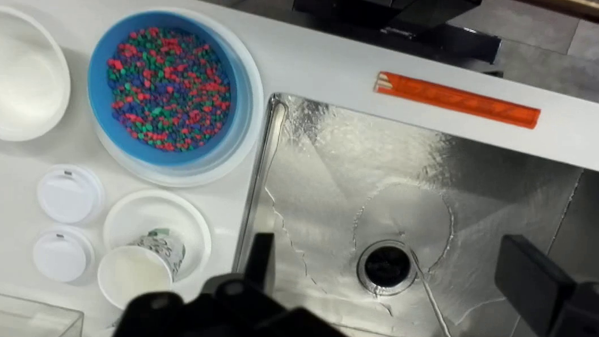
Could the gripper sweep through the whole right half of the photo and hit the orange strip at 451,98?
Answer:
yes
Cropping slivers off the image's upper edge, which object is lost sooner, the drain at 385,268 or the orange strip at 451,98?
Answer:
the orange strip
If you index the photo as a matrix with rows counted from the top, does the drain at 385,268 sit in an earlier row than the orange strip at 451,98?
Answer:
no
